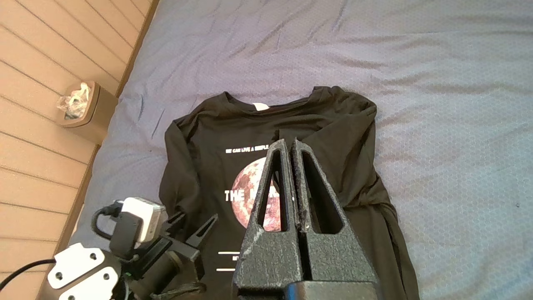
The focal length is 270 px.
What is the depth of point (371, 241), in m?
0.399
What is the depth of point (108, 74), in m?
1.409
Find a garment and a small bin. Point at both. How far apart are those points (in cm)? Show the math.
Garment: at (219, 138), depth ≈ 54.3 cm
Small bin: at (89, 125), depth ≈ 114.0 cm
Gap in the image plane ≈ 66.9 cm
Depth gap = 114.0 - 54.3 = 59.7 cm
Straight-line distance = sqrt(gap in the image plane^2 + depth gap^2) = sqrt(66.9^2 + 59.7^2) = 89.7 cm
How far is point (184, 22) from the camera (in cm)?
73.5
